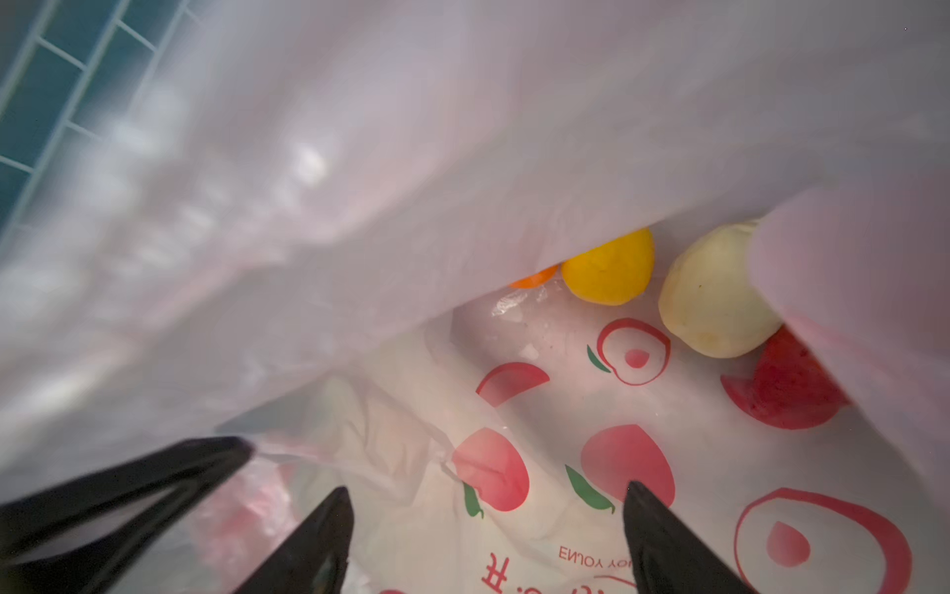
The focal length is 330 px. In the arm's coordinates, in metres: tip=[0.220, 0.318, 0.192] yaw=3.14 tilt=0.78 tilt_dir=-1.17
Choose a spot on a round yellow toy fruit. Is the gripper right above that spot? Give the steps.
Round yellow toy fruit: pixel (605, 275)
Where the gripper would land: (563, 434)
Offset right in the picture ~ 0.041 m
Offset up in the picture ~ 0.100 m
Picture right, in the arm's axes = (cos(yaw), sin(yaw)) = (cos(3.14), sin(3.14)) = (-1.000, 0.002)
Picture up, in the arm's axes = (-sin(yaw), cos(yaw)) = (-0.002, -1.000)
Move = offset right * picture right + offset up * picture up = 0.041 * (-1.000, 0.002) + 0.100 * (-0.002, -1.000) = (-0.041, -0.100) m
Target = tip + move = (0.220, 0.318) + (-0.041, -0.100) = (0.179, 0.218) m
Length of the move = sqrt((-0.041)**2 + (-0.100)**2) = 0.108 m
Lined up (within 0.02 m)? 0.108 >= 0.02, so no
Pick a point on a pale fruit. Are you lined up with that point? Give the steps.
Pale fruit: pixel (714, 310)
Where the gripper would land: (563, 434)
Offset right in the picture ~ 0.098 m
Offset up in the picture ~ 0.071 m
Picture right, in the arm's axes = (cos(yaw), sin(yaw)) = (cos(3.14), sin(3.14)) = (-1.000, 0.002)
Picture up, in the arm's axes = (-sin(yaw), cos(yaw)) = (-0.002, -1.000)
Move = offset right * picture right + offset up * picture up = 0.098 * (-1.000, 0.002) + 0.071 * (-0.002, -1.000) = (-0.098, -0.071) m
Target = tip + move = (0.220, 0.318) + (-0.098, -0.071) = (0.122, 0.247) m
Length of the move = sqrt((-0.098)**2 + (-0.071)**2) = 0.121 m
Lined up (within 0.02 m)? 0.121 >= 0.02, so no
